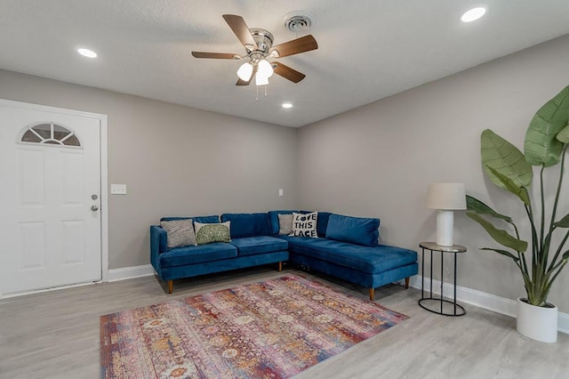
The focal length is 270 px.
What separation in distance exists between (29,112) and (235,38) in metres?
2.70

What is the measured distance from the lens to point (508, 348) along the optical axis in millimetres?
2084

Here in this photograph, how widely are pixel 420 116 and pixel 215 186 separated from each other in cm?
321

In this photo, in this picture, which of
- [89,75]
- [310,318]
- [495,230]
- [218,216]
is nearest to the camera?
[495,230]

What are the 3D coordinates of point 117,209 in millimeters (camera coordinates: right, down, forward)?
(-2274, 273, 3650)

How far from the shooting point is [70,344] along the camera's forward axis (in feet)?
6.91

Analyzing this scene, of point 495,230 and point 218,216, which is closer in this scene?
point 495,230

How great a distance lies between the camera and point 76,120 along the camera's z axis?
3400 mm

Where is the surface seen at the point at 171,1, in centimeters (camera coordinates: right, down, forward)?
(-80, -133, 190)

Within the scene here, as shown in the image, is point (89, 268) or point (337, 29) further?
point (89, 268)

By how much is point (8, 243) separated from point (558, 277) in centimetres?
562

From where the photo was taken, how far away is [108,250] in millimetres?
3590

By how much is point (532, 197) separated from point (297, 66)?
2612 millimetres

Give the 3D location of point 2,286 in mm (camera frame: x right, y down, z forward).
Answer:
(-3167, 1092, 3002)

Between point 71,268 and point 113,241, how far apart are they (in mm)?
528

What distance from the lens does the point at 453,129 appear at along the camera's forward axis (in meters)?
3.07

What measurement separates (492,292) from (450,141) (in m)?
1.66

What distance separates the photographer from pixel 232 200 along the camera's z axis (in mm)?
4680

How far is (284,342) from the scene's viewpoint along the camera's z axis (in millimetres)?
2168

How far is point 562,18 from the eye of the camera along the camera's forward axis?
2.10m

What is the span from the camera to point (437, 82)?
3.21 meters

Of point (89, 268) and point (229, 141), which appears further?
point (229, 141)

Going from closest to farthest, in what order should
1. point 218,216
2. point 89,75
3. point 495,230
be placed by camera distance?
1. point 495,230
2. point 89,75
3. point 218,216
